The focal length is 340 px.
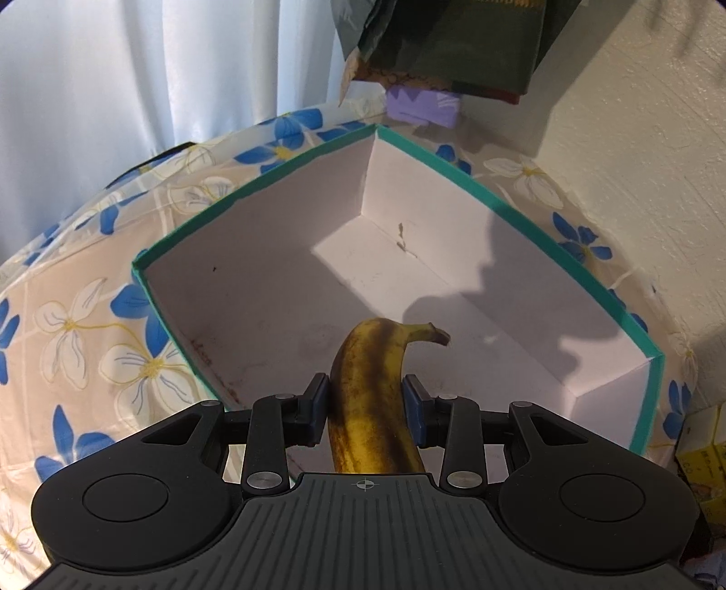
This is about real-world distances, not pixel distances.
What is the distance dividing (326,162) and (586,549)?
0.258 m

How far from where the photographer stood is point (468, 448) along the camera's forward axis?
0.072 metres

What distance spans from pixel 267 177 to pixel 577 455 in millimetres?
213

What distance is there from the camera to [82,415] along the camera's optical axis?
20.0 centimetres

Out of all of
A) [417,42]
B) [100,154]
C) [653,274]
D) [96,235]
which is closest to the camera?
[417,42]

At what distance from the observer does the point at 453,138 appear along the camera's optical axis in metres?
0.434

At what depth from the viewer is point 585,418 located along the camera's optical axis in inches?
8.89

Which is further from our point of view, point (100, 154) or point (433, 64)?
point (100, 154)

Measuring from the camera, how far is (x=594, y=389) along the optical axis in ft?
0.785

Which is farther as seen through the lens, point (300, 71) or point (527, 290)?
point (300, 71)

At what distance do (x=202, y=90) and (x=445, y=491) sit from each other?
0.472 m

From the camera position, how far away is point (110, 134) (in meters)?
0.299

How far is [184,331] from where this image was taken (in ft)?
0.764

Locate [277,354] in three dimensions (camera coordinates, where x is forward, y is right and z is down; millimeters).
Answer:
(254, -66, 42)

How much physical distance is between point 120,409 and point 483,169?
1.584 ft

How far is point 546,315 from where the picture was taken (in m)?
0.243

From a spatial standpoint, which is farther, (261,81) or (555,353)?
(261,81)

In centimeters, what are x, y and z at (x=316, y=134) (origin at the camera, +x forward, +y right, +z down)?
(39.1, -5.9, -20.8)

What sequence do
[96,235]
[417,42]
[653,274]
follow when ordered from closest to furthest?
[417,42]
[96,235]
[653,274]

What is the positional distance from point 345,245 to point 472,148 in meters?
0.262

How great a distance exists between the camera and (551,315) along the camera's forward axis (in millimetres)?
239

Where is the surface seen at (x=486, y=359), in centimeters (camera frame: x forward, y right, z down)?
(27.5, 10.5, 5.1)
